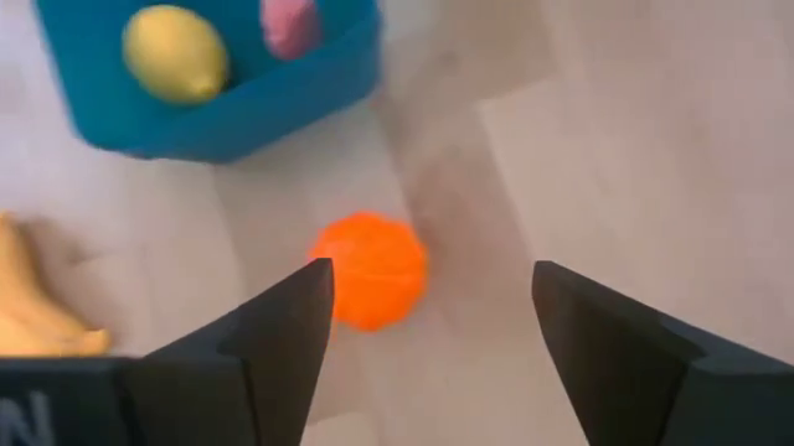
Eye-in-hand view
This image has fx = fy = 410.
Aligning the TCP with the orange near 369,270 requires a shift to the left.
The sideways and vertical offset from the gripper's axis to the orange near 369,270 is 2.1 cm to the left and 2.1 cm down.
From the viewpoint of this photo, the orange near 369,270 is 16.6 cm away.
